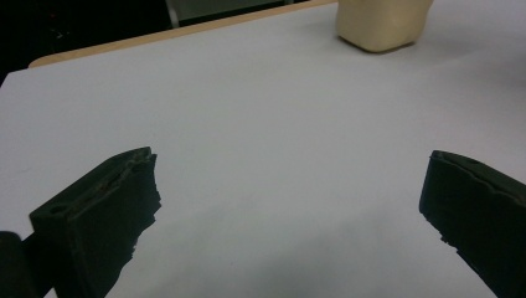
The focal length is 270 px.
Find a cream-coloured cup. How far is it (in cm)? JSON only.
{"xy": [380, 25], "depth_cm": 28.2}
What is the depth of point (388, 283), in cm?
13.1
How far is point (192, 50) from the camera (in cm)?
34.5
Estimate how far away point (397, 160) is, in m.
0.188
